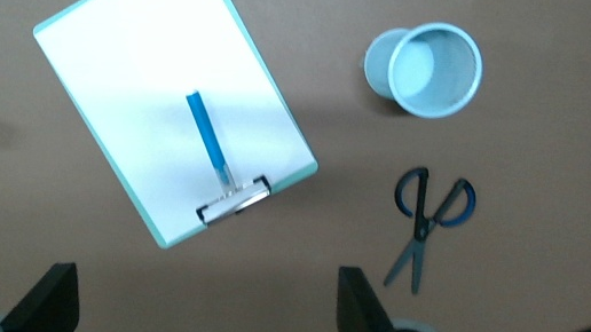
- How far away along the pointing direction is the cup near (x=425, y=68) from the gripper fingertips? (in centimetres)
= 35.7
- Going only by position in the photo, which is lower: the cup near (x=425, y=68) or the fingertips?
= the fingertips
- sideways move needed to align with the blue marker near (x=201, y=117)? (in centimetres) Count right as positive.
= -3.2
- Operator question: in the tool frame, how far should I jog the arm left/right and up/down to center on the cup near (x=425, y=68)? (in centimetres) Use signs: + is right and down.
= +22.8, -7.5
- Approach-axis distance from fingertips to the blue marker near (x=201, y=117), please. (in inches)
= 13.9
